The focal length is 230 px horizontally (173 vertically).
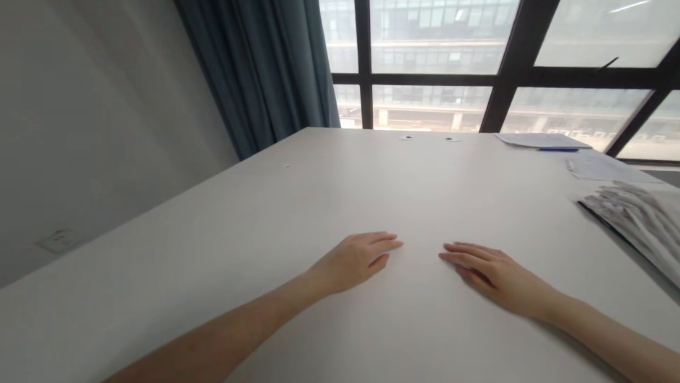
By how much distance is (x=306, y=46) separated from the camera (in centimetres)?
112.6

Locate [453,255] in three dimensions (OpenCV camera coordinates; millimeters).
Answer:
(169, 128, 313)

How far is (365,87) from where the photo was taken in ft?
4.343

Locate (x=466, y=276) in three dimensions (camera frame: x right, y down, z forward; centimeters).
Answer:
(17.8, 16.0, 29.4)

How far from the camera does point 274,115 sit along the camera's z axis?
1390 millimetres

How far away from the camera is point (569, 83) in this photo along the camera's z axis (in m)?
0.970

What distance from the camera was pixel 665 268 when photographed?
9.19 inches

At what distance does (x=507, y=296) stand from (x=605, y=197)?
369 millimetres

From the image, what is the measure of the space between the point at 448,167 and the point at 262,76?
3.909 feet

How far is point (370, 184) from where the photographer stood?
0.592m

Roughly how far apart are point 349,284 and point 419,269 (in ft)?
0.349

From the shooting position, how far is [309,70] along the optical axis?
1186mm

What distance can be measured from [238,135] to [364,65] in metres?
0.911

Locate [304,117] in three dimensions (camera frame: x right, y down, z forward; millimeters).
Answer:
(-192, -570, 1345)

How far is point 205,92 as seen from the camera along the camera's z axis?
1330mm

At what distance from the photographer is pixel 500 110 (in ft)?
3.729
